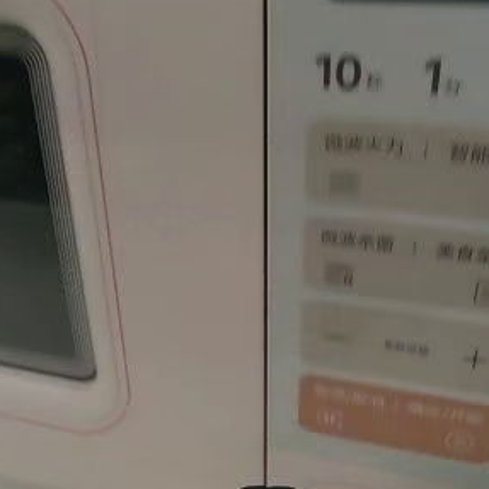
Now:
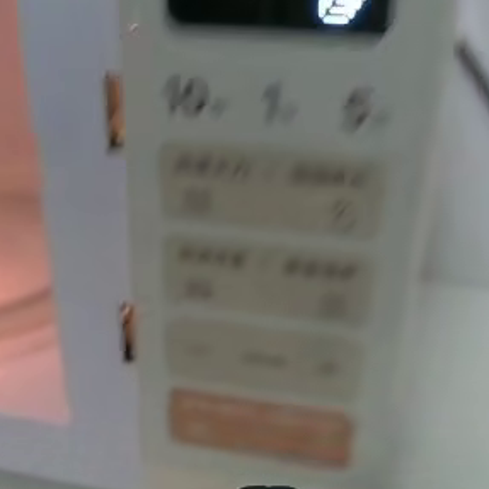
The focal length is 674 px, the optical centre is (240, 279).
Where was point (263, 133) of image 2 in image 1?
[422, 109]
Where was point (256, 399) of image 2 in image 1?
[393, 389]
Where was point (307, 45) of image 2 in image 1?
[480, 10]
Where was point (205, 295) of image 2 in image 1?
[346, 280]
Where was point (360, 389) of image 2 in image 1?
out of view
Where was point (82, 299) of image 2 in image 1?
[214, 282]
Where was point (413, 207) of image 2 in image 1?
out of view
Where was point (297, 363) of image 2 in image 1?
[441, 353]
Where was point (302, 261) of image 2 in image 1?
[456, 245]
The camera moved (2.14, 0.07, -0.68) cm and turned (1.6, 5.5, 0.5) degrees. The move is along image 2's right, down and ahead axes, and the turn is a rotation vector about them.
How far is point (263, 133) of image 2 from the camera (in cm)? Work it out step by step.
In image 1: (422, 109)
Lens distortion: small
Without the rotation = (422, 109) rotated by (-1.6, -5.5, -0.5) degrees = (352, 131)
Disparity in x = 352 − 263 = 89 px
Pixels from centre = 352 − 240 = 112 px
Depth = (focal length × move right − pixels from centre × move ahead) / disparity = (674 × 2.14 − 112 × (-0.68)) / 89 = (1442.36 − (-76.16)) / 89 = 1518.52 / 89 = 17.1 cm
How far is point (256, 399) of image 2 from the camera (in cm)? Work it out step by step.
In image 1: (393, 389)
Lens distortion: small
Without the rotation = (393, 389) rotated by (-1.6, -5.5, -0.5) degrees = (328, 405)
Disparity in x = 328 − 256 = 72 px
Pixels from centre = 328 − 240 = 88 px
Depth = (focal length × move right − pixels from centre × move ahead) / disparity = (674 × 2.14 − 88 × (-0.68)) / 72 = (1442.36 − (-59.84)) / 72 = 1502.2 / 72 = 20.9 cm
